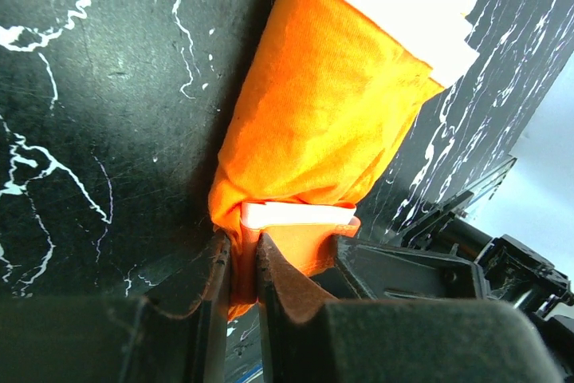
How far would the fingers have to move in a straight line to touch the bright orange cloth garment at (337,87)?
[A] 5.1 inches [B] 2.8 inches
[B] 2.8 inches

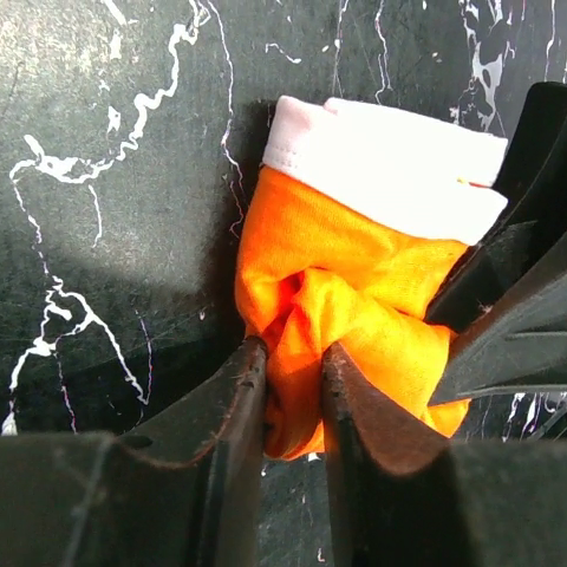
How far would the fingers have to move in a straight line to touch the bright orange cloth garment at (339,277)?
1.0 inches.

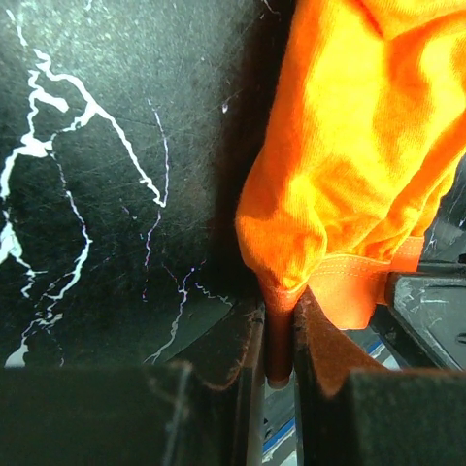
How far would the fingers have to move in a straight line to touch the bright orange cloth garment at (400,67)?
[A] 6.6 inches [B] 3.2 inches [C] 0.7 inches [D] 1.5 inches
[B] 3.2 inches

